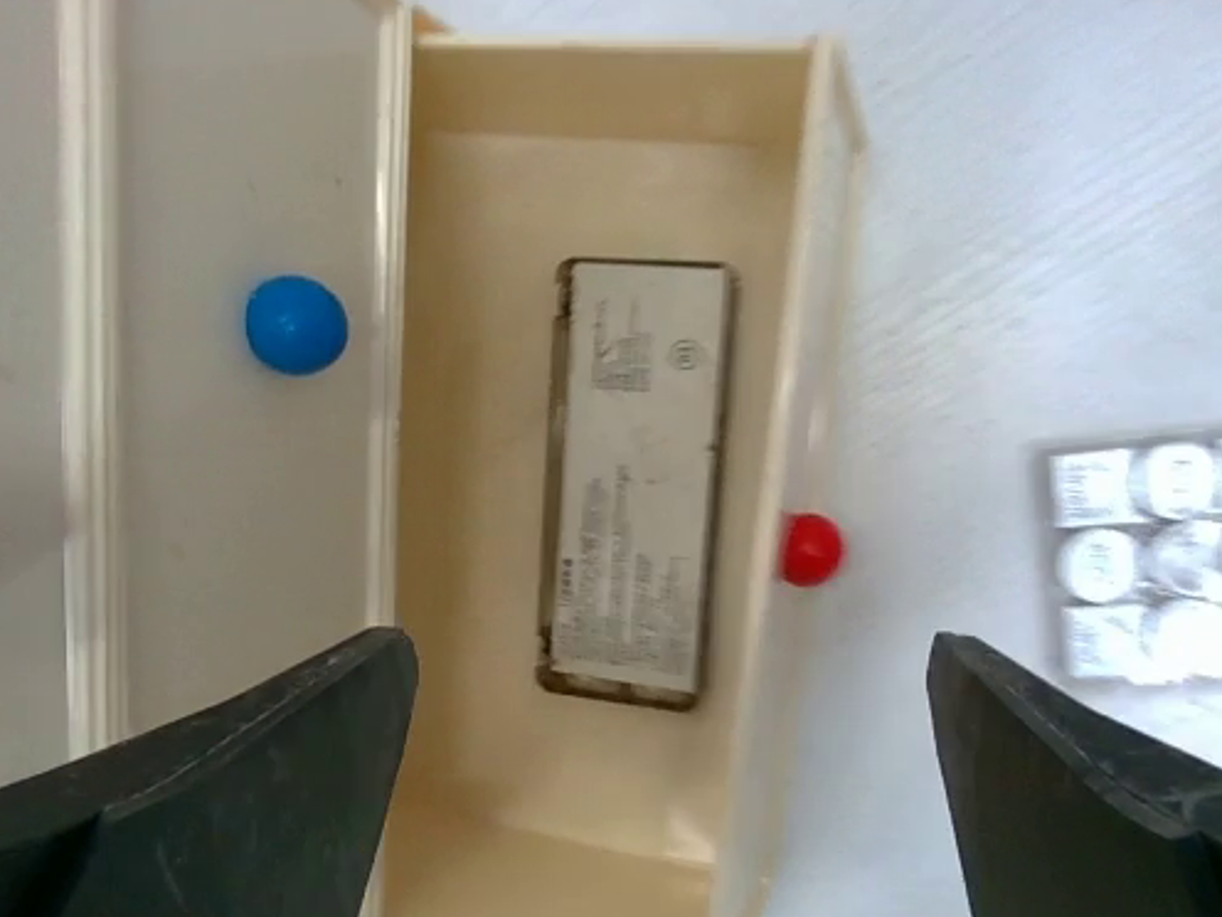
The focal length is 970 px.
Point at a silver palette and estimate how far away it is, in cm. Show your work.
Pixel: (1198, 568)
Opposite edges: (1189, 431), (1204, 680)
Apparent size = sqrt((1204 - 1189)^2 + (680 - 431)^2) = 249 px
Actual size ≈ 6.5 cm
Depth = focal length * actual size / apparent size = 970 * 6.5 / 249 = 25.3 cm
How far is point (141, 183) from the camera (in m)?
0.157
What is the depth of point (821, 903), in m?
0.297
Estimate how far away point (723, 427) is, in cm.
28.4
